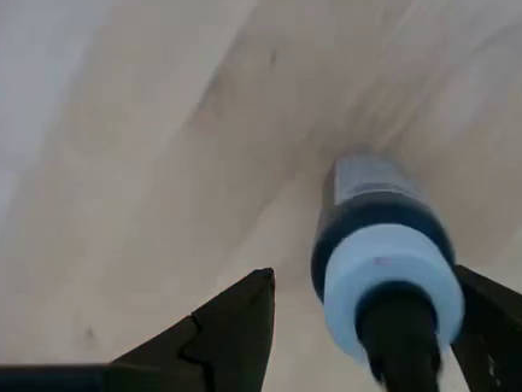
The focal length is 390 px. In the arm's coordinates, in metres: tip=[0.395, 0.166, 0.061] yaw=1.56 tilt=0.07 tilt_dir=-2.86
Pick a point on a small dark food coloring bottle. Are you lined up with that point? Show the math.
Small dark food coloring bottle: pixel (381, 247)
Where the gripper would land: (354, 276)
Gap right in the image ≈ 0.003 m
Gap up in the image ≈ 0.020 m
Image right, in the arm's axes = (cos(yaw), sin(yaw)) = (cos(1.56), sin(1.56)) = (0.011, 1.000)
Image up, in the arm's axes = (-sin(yaw), cos(yaw)) = (-1.000, 0.011)
Move = gap right · image right + gap up · image up = 0.003 · (0.011, 1.000) + 0.020 · (-1.000, 0.011) = (-0.020, 0.003) m
New position = tip + move = (0.395, 0.166) + (-0.020, 0.003) = (0.375, 0.169) m
Length of the move = √((-0.020)² + 0.003²) = 0.02022 m
Lined up (within 0.02 m)? 0.02022 ≥ 0.02, so no
